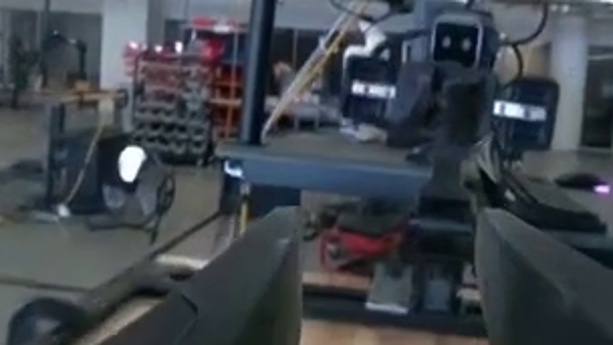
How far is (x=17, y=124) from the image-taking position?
433.2cm

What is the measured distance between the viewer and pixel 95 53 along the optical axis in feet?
15.11

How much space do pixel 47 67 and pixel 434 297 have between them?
413.9 centimetres

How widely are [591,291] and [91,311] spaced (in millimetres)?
701

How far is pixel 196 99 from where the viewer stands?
4.23 meters

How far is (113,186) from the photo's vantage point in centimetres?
363.2

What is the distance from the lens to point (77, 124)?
385.2cm

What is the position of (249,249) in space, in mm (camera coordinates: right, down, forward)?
(-8, 10, 90)

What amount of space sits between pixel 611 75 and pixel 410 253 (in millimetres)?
4140

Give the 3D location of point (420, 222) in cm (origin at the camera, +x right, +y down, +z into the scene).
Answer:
(13.1, 5.7, 75.0)

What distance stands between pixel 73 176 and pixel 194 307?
3.86m

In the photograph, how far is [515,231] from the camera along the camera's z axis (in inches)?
3.74

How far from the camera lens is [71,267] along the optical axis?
2814mm

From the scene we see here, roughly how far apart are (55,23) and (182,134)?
119.2 cm

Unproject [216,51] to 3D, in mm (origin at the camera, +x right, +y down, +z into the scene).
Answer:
(-595, -811, 4336)

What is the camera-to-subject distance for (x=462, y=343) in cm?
59.4

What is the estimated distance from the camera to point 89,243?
3.10m
